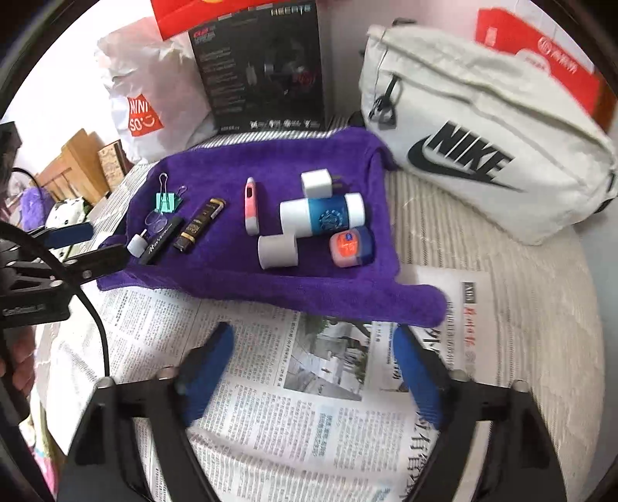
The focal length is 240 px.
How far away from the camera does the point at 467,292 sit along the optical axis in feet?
0.593

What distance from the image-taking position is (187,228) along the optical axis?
24.4 cm

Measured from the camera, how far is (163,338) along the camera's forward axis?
0.192 metres

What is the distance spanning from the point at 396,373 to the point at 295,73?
39.4cm

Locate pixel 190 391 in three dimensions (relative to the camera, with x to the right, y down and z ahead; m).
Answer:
(-0.043, 0.045, 0.066)

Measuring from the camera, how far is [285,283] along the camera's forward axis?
0.172 meters

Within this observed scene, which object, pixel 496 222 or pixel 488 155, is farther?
pixel 496 222

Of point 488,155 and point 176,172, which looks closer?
point 488,155

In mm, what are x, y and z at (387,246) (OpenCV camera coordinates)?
(59, -13, 183)

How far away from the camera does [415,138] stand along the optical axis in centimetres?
22.9

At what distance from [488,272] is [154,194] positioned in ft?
1.455

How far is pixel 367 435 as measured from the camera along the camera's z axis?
0.138 m

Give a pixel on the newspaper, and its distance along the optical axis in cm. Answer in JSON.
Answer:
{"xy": [309, 405], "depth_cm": 15.6}

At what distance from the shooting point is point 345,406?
0.503 feet

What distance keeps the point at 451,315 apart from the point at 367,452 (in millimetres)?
131

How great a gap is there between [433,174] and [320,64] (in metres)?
0.223

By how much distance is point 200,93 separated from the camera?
0.311 m

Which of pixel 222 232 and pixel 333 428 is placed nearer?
pixel 333 428
